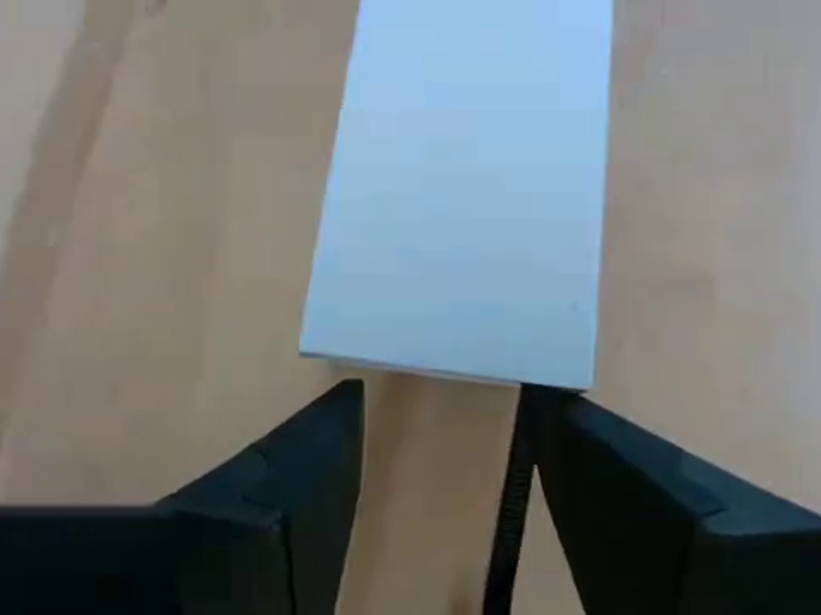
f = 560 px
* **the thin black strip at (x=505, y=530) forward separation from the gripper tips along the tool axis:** 1.4 centimeters.
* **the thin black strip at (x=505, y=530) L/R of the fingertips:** Right.
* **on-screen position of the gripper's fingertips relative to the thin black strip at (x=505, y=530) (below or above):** Above.
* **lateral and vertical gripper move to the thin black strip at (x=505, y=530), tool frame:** Right: 1.6 centimeters / down: 4.2 centimeters.
